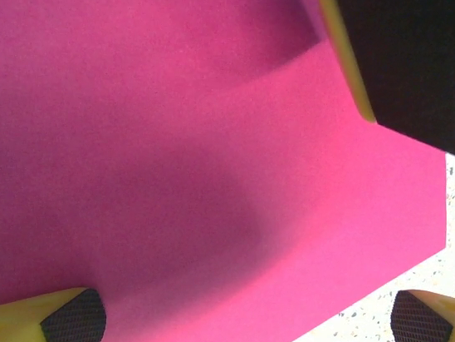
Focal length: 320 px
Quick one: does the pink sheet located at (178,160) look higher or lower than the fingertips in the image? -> Higher
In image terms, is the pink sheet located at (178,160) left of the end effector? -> Yes
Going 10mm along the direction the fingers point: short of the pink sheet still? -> Yes
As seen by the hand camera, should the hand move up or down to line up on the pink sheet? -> up
